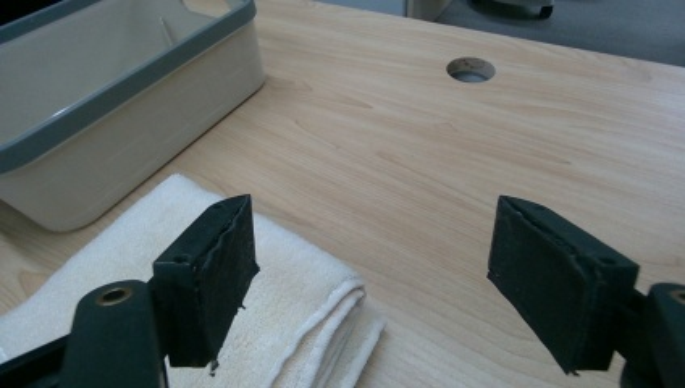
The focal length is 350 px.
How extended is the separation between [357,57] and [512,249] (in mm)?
357

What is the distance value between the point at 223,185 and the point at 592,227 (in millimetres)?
273

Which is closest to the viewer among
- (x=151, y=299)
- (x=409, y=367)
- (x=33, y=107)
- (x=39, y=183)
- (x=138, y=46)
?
(x=151, y=299)

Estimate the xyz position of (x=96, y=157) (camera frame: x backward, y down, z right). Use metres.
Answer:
(-0.250, -0.027, -0.176)

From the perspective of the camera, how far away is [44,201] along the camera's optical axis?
240 mm

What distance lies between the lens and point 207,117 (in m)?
0.32

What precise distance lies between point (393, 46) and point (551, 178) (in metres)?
0.24

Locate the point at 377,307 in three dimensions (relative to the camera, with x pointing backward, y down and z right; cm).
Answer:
(-21.2, 6.9, 2.2)

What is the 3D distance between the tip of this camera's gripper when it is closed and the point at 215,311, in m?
0.06

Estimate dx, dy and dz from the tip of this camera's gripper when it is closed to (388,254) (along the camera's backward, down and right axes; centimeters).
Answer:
(-12.3, 3.2, 2.3)

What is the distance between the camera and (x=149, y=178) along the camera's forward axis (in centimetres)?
30.1

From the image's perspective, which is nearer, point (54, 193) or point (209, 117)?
point (54, 193)

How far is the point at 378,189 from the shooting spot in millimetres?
272

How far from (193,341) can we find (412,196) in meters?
0.22

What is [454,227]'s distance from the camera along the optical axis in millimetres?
244

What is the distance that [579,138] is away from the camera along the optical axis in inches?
11.35

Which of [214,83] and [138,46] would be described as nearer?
[214,83]

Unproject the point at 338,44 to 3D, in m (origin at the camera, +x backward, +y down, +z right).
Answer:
(-0.423, -0.182, -0.003)

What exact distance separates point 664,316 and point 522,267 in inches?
1.12

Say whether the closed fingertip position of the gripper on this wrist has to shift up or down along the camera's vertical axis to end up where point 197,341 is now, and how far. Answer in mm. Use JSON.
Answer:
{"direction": "down", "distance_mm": 20}

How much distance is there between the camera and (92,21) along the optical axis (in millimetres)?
371

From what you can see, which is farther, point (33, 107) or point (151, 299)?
point (33, 107)

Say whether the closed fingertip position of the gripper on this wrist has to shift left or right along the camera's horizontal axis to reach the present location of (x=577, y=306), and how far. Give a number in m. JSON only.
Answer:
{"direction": "right", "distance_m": 0.036}

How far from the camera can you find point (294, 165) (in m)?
0.30

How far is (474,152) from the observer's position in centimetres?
28.8

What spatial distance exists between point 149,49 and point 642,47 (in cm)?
168.8

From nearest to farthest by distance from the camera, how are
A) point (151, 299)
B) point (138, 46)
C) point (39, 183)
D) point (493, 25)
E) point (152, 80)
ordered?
point (151, 299) → point (39, 183) → point (152, 80) → point (138, 46) → point (493, 25)
